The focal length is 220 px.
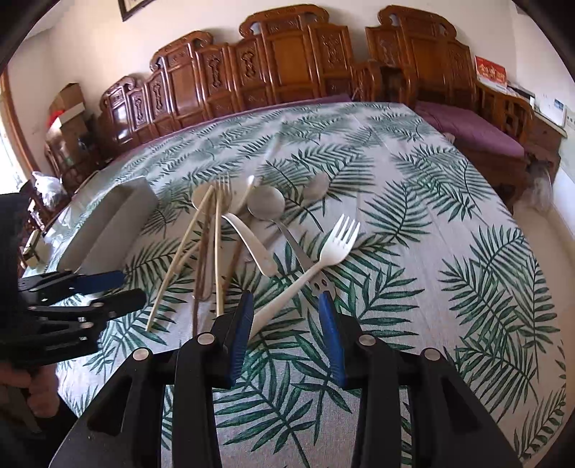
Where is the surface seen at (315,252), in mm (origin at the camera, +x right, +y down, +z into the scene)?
(28, 8, 206)

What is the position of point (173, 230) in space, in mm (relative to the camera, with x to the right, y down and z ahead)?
(-154, -17, 273)

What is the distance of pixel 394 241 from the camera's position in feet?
0.641

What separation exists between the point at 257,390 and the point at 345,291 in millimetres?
103

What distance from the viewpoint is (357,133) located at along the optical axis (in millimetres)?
376

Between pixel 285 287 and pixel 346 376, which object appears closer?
pixel 346 376

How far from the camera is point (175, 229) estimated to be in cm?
27.3

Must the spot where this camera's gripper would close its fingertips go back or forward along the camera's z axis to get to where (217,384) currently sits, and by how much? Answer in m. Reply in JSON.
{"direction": "back", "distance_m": 0.068}

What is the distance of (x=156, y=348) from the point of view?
0.532 ft

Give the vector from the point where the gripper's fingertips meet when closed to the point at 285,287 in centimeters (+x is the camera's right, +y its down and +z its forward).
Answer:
(-0.2, 0.1, 5.7)

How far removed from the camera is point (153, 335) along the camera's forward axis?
17.2 centimetres

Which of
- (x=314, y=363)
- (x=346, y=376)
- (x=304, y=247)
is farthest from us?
(x=304, y=247)

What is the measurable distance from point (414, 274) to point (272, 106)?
1.188m

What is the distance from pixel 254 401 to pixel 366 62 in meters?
0.899

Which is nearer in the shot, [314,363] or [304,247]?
[314,363]

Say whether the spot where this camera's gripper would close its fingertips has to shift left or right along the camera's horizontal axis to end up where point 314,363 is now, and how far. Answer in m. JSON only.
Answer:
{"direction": "right", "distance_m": 0.019}

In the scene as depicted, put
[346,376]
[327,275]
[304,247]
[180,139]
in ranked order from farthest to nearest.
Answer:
[180,139]
[304,247]
[327,275]
[346,376]

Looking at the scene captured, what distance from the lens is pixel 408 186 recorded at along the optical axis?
246 millimetres

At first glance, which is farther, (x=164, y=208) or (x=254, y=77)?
(x=254, y=77)

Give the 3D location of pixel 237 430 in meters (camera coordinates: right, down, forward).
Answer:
(-0.034, 0.130, 0.111)

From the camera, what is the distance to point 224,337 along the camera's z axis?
0.081 meters

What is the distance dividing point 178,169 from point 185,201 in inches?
6.10

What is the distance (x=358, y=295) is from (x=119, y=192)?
438 mm

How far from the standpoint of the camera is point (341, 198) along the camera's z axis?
25.0 cm

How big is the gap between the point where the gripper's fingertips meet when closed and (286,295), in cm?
4.2

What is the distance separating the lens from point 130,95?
1.107 m

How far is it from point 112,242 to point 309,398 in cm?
29.6
